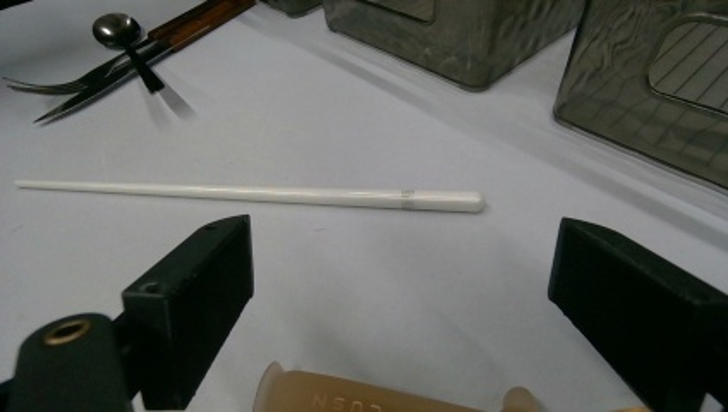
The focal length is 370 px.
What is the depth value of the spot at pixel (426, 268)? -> It's about 0.147m away.
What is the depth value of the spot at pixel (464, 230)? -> It's about 0.157m away.
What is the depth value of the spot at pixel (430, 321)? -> It's about 0.133m away.
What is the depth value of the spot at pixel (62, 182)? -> It's about 0.205m away.
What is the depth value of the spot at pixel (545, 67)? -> It's about 0.229m away.
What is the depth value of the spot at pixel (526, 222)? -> It's about 0.156m away.
